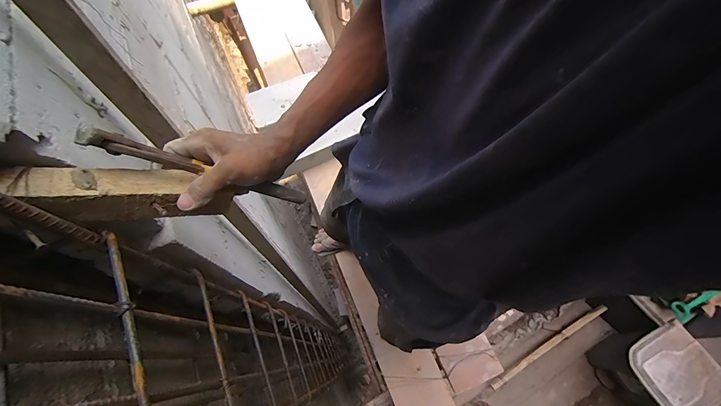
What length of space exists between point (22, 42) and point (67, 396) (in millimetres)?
349

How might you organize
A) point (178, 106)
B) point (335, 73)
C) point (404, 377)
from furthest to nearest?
1. point (404, 377)
2. point (178, 106)
3. point (335, 73)

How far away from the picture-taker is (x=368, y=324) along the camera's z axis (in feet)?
3.625

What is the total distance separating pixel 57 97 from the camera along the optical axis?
31.5 cm

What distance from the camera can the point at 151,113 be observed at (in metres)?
0.421

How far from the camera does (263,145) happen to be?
0.338 m

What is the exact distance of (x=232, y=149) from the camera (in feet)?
1.078

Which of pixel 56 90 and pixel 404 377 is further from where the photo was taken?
pixel 404 377

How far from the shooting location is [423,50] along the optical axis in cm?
20.1

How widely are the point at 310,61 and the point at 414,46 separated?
1.478m

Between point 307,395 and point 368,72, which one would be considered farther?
point 307,395

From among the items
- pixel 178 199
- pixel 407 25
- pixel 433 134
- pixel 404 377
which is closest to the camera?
pixel 407 25

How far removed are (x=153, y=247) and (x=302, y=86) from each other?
1160 millimetres

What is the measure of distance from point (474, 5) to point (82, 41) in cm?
36.4

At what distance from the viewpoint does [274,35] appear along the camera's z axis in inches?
63.77

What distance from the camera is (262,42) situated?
1.595 m

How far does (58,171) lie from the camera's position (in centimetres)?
27.9

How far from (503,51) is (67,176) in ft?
1.094

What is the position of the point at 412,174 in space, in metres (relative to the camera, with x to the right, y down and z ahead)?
(0.042, -0.023, 0.273)

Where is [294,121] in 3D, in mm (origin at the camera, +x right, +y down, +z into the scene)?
(-68, -85, 352)

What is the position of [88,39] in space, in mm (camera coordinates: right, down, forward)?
(-258, -155, 322)

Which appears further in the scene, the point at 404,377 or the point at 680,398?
the point at 680,398

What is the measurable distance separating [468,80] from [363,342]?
4.906 feet
